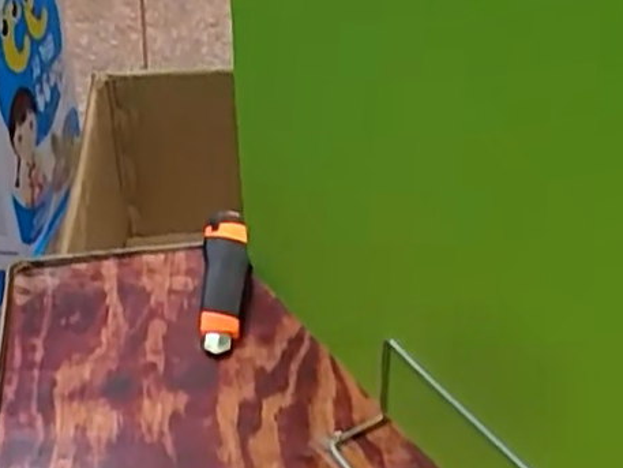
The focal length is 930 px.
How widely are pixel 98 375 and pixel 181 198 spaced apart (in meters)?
0.664

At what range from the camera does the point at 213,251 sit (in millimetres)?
757

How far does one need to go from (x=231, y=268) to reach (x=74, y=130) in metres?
0.741

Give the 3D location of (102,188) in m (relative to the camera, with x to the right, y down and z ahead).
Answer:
(-0.305, -0.066, 1.342)

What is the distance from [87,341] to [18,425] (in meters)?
0.092

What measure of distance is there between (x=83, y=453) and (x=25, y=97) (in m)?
0.672

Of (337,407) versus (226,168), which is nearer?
(337,407)

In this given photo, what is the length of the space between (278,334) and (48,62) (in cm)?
72.0

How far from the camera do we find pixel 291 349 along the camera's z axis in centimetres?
68.9

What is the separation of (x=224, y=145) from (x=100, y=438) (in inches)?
27.00

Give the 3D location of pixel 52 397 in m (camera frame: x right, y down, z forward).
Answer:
(-0.184, 0.116, 0.642)

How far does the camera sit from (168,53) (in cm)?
269.7

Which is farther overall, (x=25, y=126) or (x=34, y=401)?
(x=25, y=126)

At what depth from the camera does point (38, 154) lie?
1.248 metres

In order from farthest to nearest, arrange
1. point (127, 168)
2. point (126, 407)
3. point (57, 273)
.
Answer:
point (127, 168)
point (57, 273)
point (126, 407)

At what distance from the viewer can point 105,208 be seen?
4.427 ft

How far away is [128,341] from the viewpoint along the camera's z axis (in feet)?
2.276

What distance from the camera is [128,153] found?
4.314 feet

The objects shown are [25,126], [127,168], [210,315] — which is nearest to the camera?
[210,315]

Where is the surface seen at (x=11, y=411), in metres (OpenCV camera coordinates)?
(-0.213, 0.126, 0.638)

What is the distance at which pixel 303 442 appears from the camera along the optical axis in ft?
2.000

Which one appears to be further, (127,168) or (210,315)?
(127,168)

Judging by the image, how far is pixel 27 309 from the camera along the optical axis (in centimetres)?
73.8
